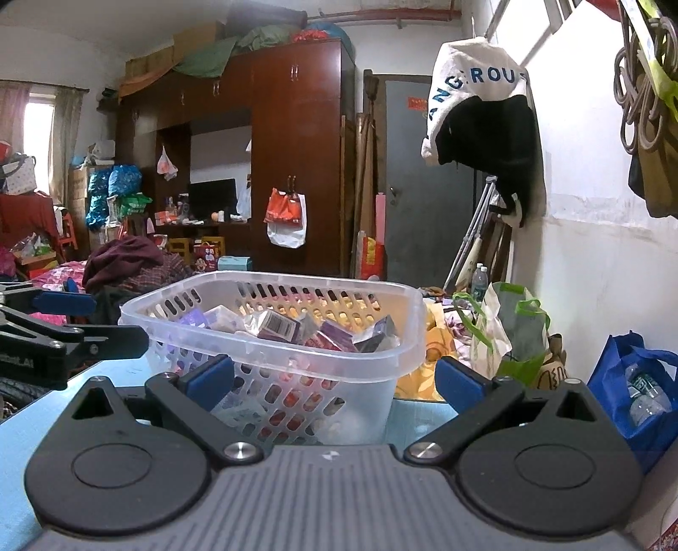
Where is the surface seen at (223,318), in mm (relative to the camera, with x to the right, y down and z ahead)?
(-108, 34, 290)

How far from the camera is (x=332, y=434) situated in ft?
0.776

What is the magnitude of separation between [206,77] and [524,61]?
2.688m

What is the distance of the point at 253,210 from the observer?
2.605 m

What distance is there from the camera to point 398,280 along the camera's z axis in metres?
2.763

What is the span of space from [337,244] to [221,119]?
5.543ft

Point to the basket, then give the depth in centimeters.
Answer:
(318,281), 38.4 centimeters

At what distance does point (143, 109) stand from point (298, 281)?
3558mm

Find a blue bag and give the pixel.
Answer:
(632, 394)

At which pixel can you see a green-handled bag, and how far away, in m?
[509,331], 0.673 m

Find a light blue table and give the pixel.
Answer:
(26, 424)

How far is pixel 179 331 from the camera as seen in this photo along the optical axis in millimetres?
228

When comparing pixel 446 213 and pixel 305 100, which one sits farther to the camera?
pixel 446 213

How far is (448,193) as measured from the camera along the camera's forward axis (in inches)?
98.49

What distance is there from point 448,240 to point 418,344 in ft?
8.474

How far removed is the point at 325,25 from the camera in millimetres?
2205

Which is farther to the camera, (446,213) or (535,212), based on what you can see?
(446,213)

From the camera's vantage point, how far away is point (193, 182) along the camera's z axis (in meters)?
3.162

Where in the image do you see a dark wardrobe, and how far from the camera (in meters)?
(297, 148), 2.374 meters

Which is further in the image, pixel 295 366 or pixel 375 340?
pixel 375 340

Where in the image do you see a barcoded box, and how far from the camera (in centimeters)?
(278, 324), 29.2 centimeters

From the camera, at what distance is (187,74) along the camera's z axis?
2388 millimetres

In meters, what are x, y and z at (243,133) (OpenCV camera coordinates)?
(-0.937, -1.517, 2.854)
